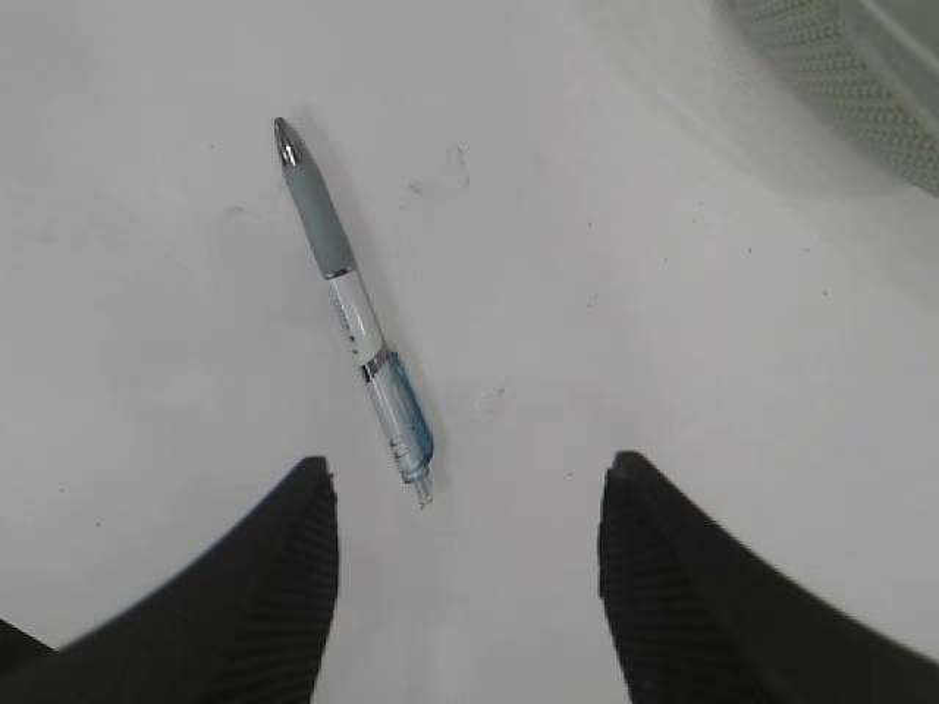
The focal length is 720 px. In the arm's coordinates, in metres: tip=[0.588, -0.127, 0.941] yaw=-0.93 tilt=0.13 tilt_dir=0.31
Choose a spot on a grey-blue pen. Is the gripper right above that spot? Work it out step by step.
Grey-blue pen: pixel (396, 404)
Spot straight below the gripper: (440, 271)
Error right in the picture ≈ -0.017 m
Error up in the picture ≈ -0.047 m
Picture right, in the arm's axes = (cos(yaw), sin(yaw)) = (cos(-0.93), sin(-0.93)) = (0.598, -0.802)
Picture up, in the arm's axes = (-sin(yaw), cos(yaw)) = (0.802, 0.598)
Move = error right × picture right + error up × picture up = -0.017 × (0.598, -0.802) + (-0.047) × (0.802, 0.598) = (-0.048, -0.014) m
Goal = tip + move = (0.588, -0.127) + (-0.048, -0.014) = (0.540, -0.141) m
Distance to move = √((-0.048)² + (-0.014)²) = 0.050 m
Lined up (within 0.02 m)? 0.050 ≥ 0.02, so no
